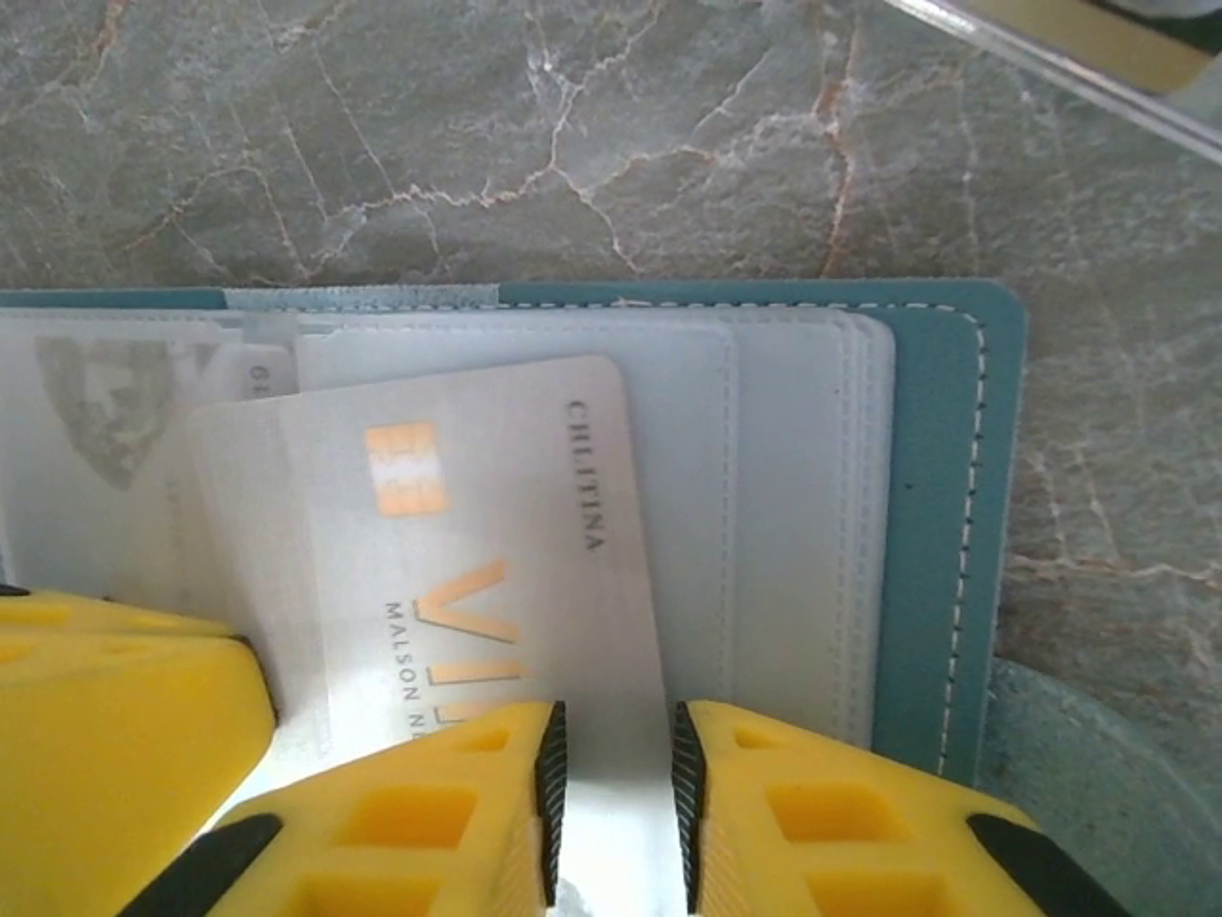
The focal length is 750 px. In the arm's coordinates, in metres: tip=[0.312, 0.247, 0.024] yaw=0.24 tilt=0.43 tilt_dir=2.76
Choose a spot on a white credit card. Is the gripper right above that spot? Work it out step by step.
White credit card: pixel (476, 554)
Going straight down, the gripper lands at: (621, 733)
Error right in the image ≈ -0.017 m
Error up in the image ≈ 0.024 m
Image right, in the arm's axes = (cos(yaw), sin(yaw)) = (cos(0.24), sin(0.24)) = (0.971, 0.238)
Image up, in the arm's axes = (-sin(yaw), cos(yaw)) = (-0.238, 0.971)
Move = error right × image right + error up × image up = -0.017 × (0.971, 0.238) + 0.024 × (-0.238, 0.971) = (-0.022, 0.019) m
New position = tip + move = (0.312, 0.247) + (-0.022, 0.019) = (0.290, 0.266) m
Length of the move = √((-0.022)² + 0.019²) = 0.029 m
Lined up (within 0.02 m)? 0.029 ≥ 0.02, so no
